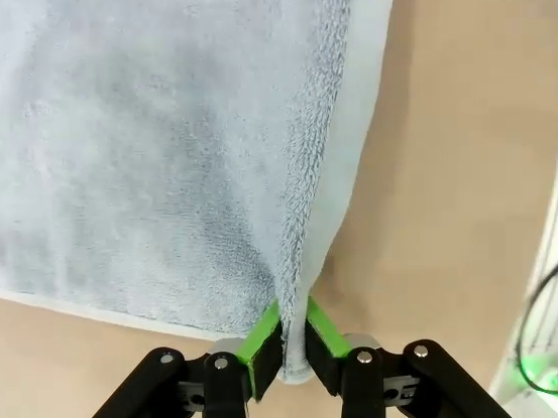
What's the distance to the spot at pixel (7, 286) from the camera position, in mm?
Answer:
175 mm
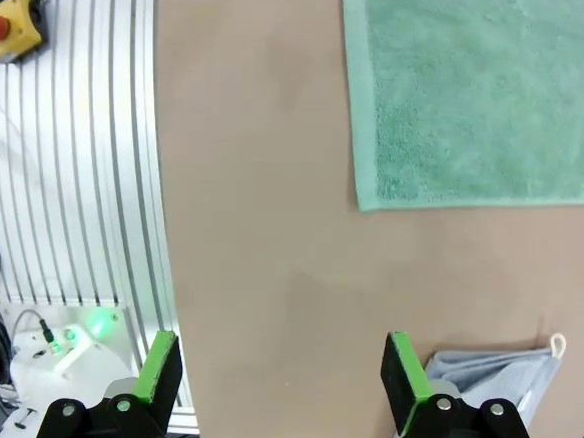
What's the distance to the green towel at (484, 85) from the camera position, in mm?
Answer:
263 mm
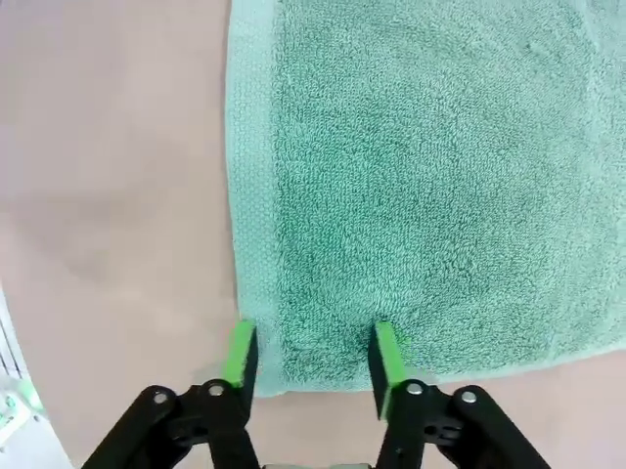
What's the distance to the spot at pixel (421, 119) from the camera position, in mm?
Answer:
132 mm
